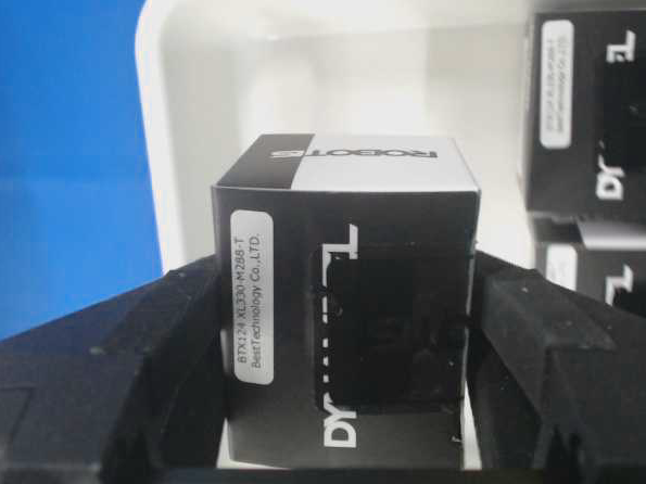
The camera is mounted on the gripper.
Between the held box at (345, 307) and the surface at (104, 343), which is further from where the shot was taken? The held box at (345, 307)
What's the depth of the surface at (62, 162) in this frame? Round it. 12 in
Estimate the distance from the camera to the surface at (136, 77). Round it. 11 in
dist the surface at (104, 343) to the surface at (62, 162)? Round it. 9 in
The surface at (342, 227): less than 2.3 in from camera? No
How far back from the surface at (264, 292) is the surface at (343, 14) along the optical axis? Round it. 5 in
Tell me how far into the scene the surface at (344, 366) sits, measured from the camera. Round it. 5 in
